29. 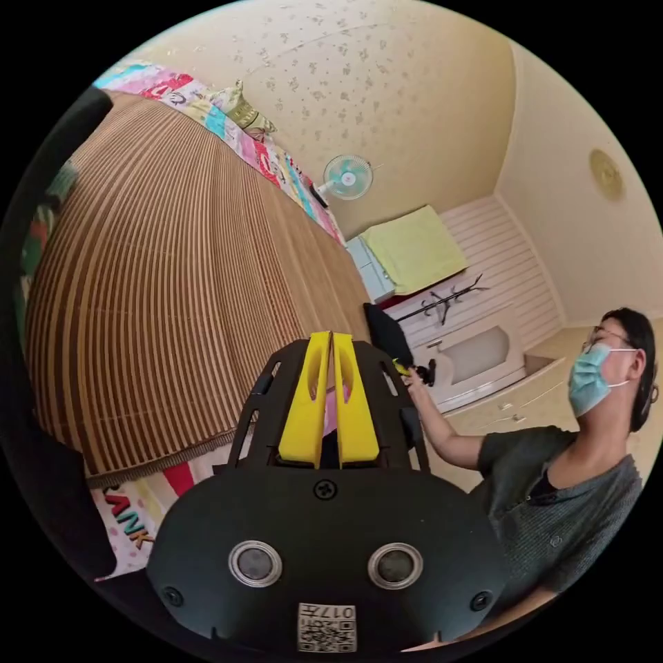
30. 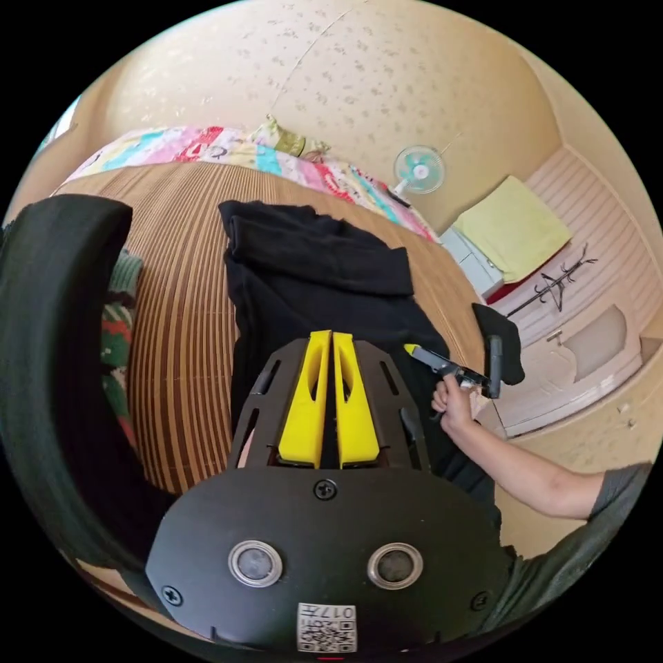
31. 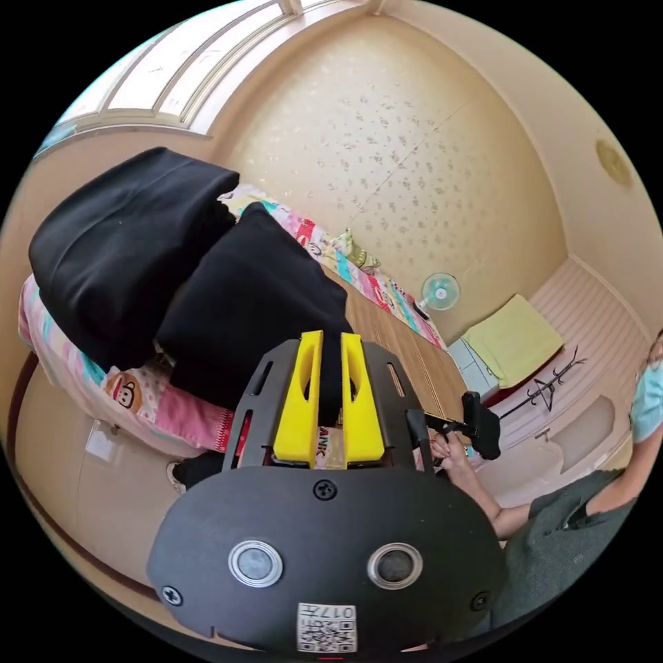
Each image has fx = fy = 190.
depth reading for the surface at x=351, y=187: 4.5 ft
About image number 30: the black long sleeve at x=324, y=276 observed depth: 1.2 ft
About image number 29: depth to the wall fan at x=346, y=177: 3.8 ft
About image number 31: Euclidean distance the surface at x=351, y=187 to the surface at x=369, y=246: 1.9 ft
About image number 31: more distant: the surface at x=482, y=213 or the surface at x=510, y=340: the surface at x=510, y=340
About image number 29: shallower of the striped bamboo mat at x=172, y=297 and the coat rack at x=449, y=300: the striped bamboo mat
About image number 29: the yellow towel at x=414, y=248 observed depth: 6.5 ft
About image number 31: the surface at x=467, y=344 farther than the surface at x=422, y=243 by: 1.7 ft
